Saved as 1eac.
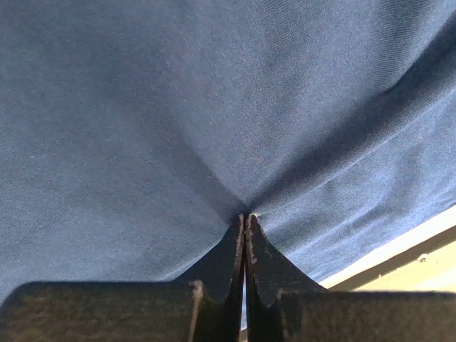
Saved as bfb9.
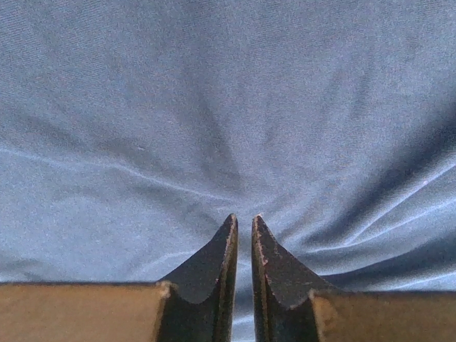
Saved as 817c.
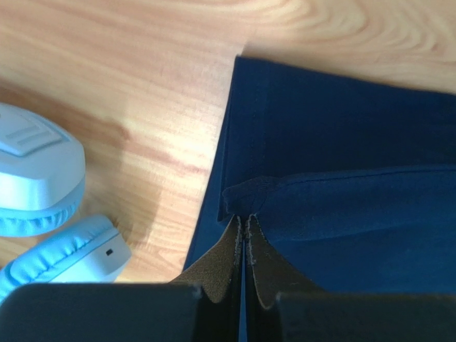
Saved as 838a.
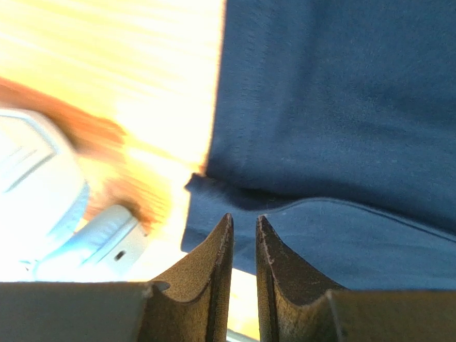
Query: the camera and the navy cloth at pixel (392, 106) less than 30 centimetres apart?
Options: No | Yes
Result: Yes
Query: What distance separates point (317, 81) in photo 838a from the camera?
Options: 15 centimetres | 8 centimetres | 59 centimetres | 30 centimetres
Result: 15 centimetres
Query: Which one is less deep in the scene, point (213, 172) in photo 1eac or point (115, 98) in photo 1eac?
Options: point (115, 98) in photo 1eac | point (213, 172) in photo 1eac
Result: point (115, 98) in photo 1eac
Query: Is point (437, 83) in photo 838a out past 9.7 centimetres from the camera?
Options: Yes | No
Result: Yes
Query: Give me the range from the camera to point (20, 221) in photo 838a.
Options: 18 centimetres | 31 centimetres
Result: 18 centimetres
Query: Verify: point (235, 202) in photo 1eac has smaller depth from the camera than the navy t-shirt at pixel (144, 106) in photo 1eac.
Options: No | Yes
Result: No
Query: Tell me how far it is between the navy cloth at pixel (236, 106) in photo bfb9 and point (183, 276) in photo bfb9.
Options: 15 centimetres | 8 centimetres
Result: 8 centimetres
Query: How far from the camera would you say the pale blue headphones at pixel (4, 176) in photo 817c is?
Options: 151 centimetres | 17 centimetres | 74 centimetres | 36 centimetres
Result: 17 centimetres
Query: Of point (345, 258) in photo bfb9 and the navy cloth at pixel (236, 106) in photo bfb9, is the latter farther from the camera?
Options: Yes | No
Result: No
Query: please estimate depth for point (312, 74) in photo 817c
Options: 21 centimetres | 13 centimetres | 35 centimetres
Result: 21 centimetres
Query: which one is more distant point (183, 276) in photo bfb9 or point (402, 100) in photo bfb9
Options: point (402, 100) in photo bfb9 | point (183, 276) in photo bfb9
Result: point (402, 100) in photo bfb9
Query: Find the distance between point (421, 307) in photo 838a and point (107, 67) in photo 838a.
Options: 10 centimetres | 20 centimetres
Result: 20 centimetres
